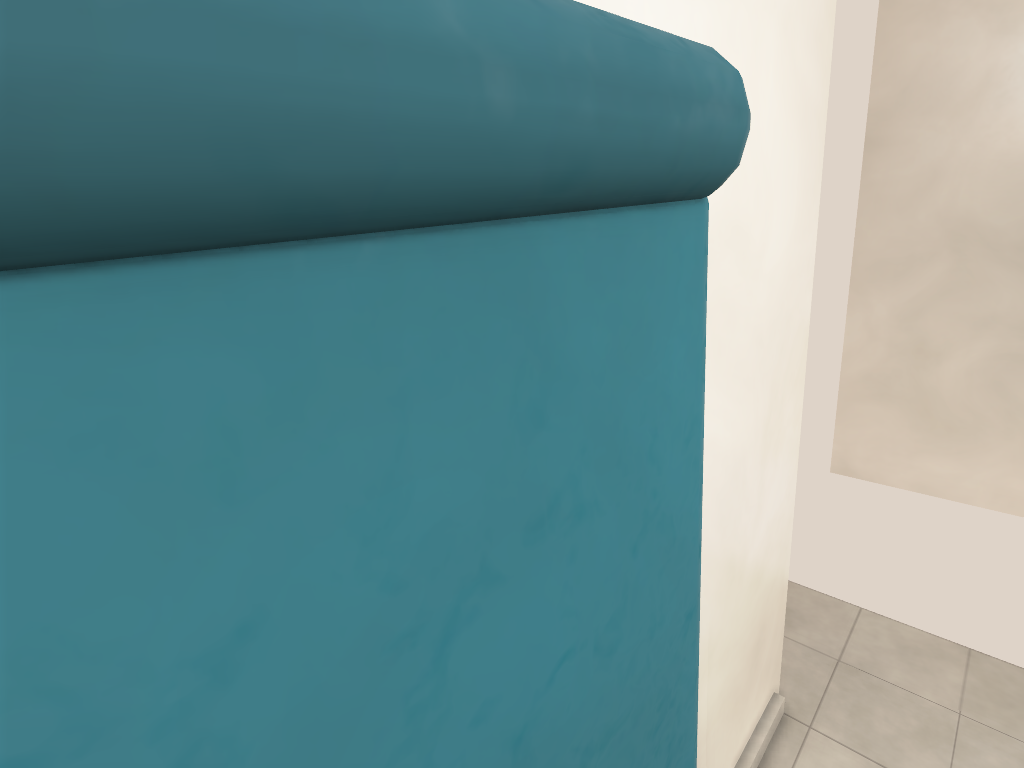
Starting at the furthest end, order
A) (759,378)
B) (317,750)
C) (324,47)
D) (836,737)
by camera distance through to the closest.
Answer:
(836,737) → (759,378) → (317,750) → (324,47)

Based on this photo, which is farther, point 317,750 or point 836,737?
point 836,737

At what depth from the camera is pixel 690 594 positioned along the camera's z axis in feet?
1.626

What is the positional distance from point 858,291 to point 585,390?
8.898 ft

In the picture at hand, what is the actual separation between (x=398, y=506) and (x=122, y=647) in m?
0.102

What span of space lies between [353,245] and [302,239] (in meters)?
0.019

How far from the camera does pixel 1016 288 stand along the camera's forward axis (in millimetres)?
2100

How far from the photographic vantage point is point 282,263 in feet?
0.591

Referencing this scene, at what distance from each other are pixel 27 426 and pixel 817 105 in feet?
4.284

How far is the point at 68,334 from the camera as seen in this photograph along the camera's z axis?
142mm

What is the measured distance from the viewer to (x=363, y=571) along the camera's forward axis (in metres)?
0.223

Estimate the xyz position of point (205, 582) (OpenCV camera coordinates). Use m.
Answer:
(-0.104, 0.067, 0.177)

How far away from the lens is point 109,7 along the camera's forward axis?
0.380 feet

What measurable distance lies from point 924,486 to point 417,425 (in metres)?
3.083

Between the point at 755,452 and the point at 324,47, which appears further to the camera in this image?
the point at 755,452

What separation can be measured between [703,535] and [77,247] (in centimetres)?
98.9

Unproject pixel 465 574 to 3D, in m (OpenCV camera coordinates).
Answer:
(-0.024, 0.098, 0.269)

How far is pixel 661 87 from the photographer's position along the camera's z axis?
0.280m

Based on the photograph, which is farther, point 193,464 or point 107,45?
point 193,464

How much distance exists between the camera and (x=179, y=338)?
0.529 ft

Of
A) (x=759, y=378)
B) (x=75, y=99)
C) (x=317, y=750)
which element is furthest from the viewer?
(x=759, y=378)

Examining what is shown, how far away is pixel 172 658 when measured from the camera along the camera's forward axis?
0.173m

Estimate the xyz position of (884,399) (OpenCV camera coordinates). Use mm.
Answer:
(1795, 75, 2525)
